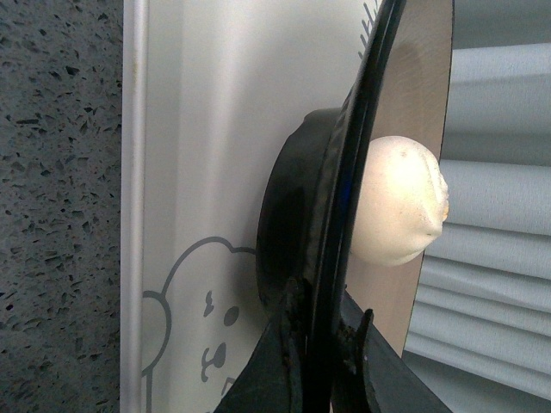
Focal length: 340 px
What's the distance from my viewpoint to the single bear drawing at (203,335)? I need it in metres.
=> 0.141 metres
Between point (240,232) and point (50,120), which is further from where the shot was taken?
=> point (240,232)
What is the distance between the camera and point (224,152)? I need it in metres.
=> 0.137 metres
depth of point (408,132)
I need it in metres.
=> 0.197 metres
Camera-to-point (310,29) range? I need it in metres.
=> 0.180 metres
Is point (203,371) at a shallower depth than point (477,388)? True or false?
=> true
